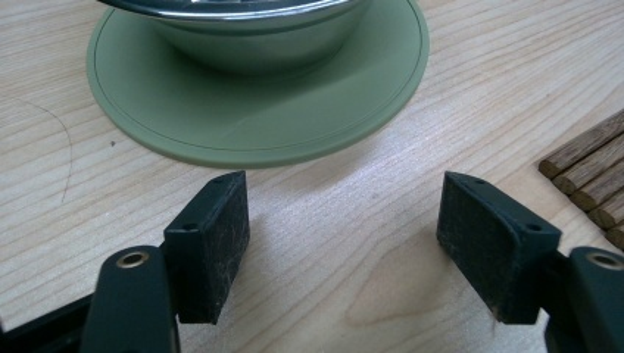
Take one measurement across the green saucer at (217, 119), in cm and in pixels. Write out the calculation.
True span ~ 13.9 cm
Edges: (92, 92), (419, 79)
Apparent span = sqrt((419 - 92)**2 + (92 - 79)**2) = 327 px
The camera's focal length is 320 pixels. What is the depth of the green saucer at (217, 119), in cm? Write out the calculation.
Depth = focal length * true span / apparent span = 320 * 13.9 / 327 = 13.6 cm
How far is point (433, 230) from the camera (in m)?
0.107
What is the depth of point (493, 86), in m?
0.140
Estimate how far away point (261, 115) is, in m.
0.127
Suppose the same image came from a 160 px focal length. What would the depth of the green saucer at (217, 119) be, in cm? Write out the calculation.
Depth = focal length * true span / apparent span = 160 * 13.9 / 327 = 6.8 cm
